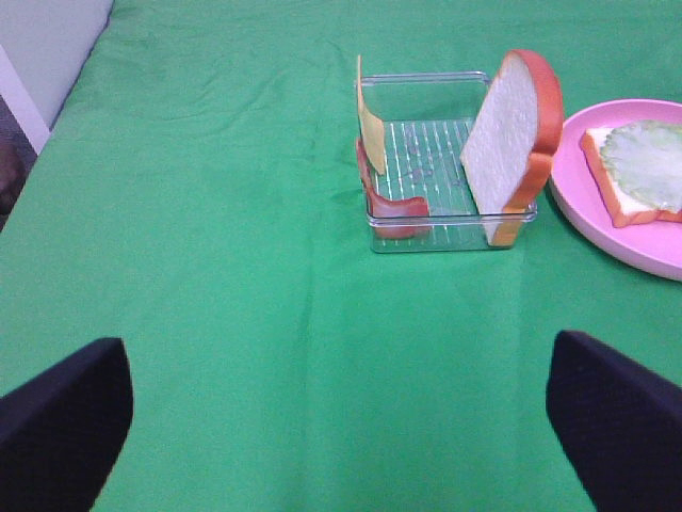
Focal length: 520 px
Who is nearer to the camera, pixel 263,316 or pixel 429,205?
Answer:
Pixel 263,316, it seems.
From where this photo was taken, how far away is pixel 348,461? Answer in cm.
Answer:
The depth is 34.2 cm.
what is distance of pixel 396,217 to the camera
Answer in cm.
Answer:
Its depth is about 42.5 cm.
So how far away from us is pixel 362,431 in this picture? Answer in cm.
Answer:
Maybe 35.3 cm.
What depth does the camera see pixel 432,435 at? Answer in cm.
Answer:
Approximately 35.1 cm.
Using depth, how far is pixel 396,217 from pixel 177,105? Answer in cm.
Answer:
Best guess: 29.9 cm.
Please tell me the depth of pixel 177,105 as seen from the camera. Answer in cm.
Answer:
I'd say 57.8 cm.
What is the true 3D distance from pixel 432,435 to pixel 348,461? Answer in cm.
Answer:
Just about 5.8 cm.
